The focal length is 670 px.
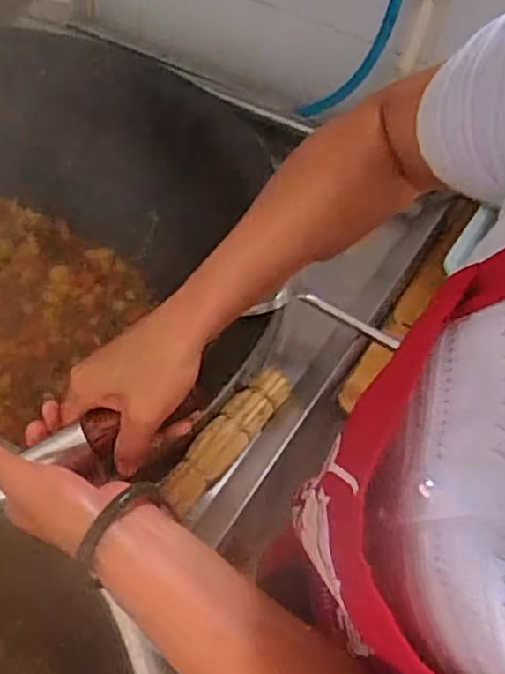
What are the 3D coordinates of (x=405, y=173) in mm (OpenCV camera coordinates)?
(109, -118, 500)

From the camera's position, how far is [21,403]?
1037mm

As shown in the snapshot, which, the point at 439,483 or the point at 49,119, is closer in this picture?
the point at 439,483

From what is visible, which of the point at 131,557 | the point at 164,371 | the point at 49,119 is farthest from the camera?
the point at 49,119

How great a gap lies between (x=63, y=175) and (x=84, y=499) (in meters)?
1.232

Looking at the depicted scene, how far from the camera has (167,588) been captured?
36.3cm

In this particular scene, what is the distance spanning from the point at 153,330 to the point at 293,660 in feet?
0.687

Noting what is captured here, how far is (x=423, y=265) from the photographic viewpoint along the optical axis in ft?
3.518

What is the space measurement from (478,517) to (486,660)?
0.166 feet

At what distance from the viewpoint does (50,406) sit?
0.468 m

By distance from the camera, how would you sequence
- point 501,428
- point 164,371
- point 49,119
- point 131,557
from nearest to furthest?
point 501,428
point 131,557
point 164,371
point 49,119

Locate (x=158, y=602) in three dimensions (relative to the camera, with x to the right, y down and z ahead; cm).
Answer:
(-5.2, 14.5, 35.9)

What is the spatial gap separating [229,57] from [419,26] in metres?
0.423

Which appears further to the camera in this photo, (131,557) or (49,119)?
(49,119)

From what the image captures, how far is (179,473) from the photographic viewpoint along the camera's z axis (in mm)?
722

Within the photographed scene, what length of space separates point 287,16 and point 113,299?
0.660 m

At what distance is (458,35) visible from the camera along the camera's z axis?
1.228 metres

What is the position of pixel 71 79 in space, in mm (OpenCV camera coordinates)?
(-374, -526, 1361)

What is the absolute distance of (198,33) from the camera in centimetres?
141.9

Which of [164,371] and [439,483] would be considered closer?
[439,483]

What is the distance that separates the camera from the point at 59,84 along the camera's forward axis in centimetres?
136.7

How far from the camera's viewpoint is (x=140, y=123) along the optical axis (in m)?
1.448

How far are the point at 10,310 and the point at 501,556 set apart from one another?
107.8 centimetres
